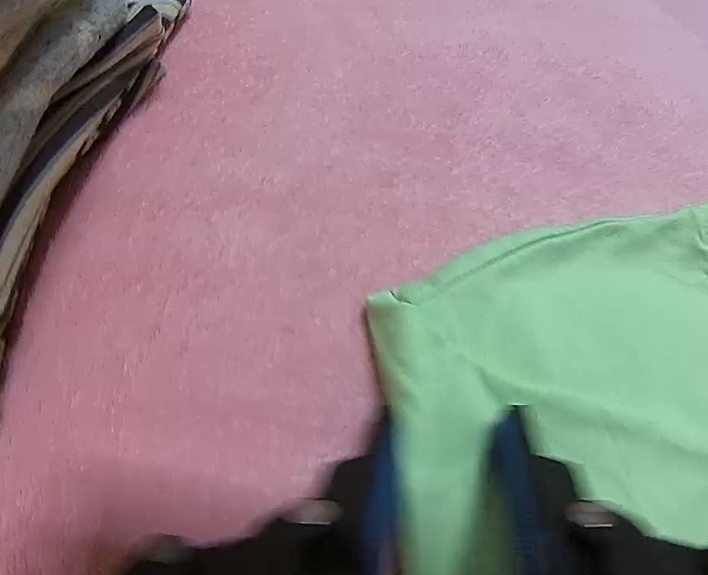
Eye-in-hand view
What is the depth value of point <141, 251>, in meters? Close to 0.148 meters.
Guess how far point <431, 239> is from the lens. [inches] Somewhere near 5.9 inches.
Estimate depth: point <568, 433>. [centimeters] 11.2 centimeters.
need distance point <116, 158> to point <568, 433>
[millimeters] Around 180 millimeters, point to point.
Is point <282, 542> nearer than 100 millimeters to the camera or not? Yes.
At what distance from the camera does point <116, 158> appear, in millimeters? Depth: 169 millimeters.
